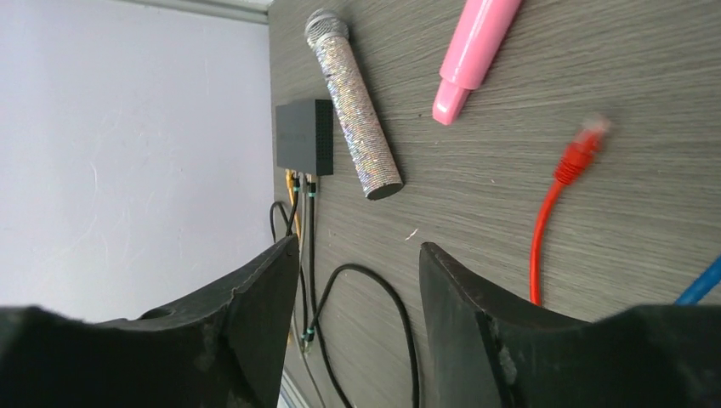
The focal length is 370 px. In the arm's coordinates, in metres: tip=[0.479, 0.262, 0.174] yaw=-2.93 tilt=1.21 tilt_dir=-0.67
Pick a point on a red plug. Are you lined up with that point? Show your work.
Red plug: pixel (581, 143)
Spot straight below the gripper: (571, 223)
Offset right in the image ≈ 0.008 m
Offset up in the image ≈ 0.048 m
Image right, in the arm's axes = (cos(yaw), sin(yaw)) = (cos(-2.93), sin(-2.93)) = (-0.978, -0.210)
Image up, in the arm's axes = (-sin(yaw), cos(yaw)) = (0.210, -0.978)
Move = offset right · image right + offset up · image up = 0.008 · (-0.978, -0.210) + 0.048 · (0.210, -0.978) = (0.002, -0.049) m
Target = tip + move = (0.479, 0.262) + (0.002, -0.049) = (0.481, 0.213) m
Length of the move = √(0.002² + (-0.049)²) = 0.049 m
Lined up (within 0.02 m)? 0.049 ≥ 0.02, so no
